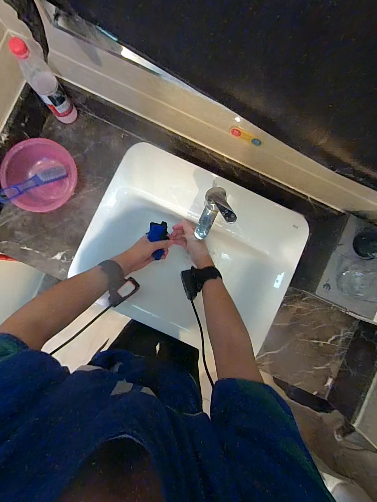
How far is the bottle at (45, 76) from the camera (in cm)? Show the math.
Opposite edges: (11, 37), (73, 122)
Real span ≈ 27.3 cm
Span in the image = sqrt((73 - 11)^2 + (122 - 37)^2) = 105 px
Focal length ≈ 220 px
Depth = focal length * real span / span in the image = 220 * 27.3 / 105 = 57.2 cm
